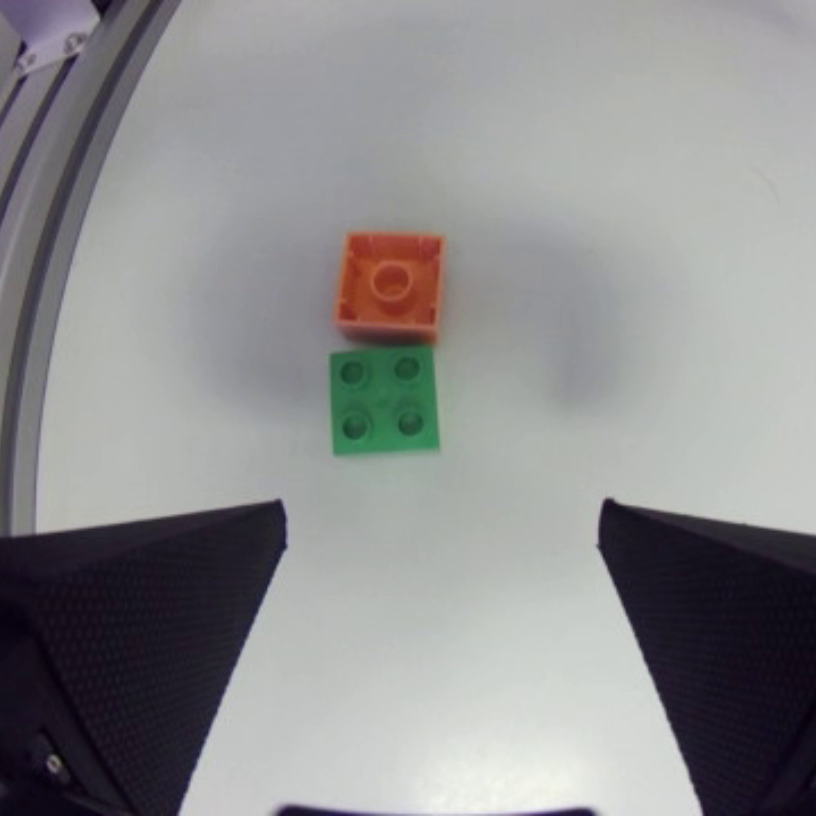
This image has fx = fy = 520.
What's the minimum gripper opening that fits around the green brick @ (381,377)?
Close to 1.2in.
